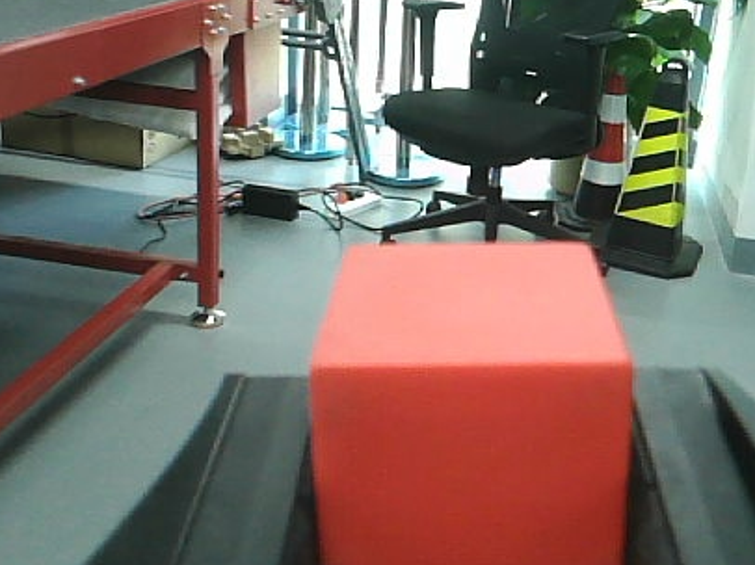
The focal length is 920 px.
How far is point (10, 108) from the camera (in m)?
1.341
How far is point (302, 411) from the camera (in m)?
0.112
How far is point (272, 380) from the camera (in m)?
0.107
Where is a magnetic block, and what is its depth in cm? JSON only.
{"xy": [471, 398], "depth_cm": 10.1}
